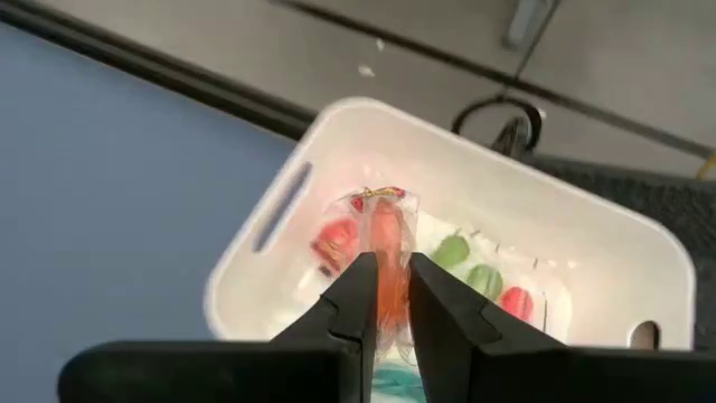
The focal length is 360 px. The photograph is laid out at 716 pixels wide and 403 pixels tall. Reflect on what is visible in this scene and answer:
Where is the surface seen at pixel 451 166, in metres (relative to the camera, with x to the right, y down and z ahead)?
(0.052, -0.021, 0.207)

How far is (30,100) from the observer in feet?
0.904

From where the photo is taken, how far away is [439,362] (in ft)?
0.250

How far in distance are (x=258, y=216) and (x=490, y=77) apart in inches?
62.14

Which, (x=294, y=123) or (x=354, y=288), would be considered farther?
(x=294, y=123)

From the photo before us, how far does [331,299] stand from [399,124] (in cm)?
14.2

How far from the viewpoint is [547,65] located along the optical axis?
158.8cm

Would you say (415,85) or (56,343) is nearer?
(56,343)

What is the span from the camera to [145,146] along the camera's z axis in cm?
26.8

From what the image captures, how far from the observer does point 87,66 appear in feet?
0.968

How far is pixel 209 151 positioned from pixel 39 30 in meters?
0.187

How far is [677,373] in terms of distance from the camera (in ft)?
0.116

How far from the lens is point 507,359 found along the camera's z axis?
50 millimetres

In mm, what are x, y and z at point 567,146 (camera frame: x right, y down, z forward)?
(811, -222, 1410)

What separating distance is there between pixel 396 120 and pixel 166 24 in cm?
163.8

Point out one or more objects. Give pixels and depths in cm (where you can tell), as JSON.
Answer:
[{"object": "white bin", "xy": [582, 242], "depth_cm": 20.2}, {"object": "red clear-wrapped candy", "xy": [386, 252]}]

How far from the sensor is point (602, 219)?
0.621 ft

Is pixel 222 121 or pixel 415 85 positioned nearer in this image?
pixel 222 121
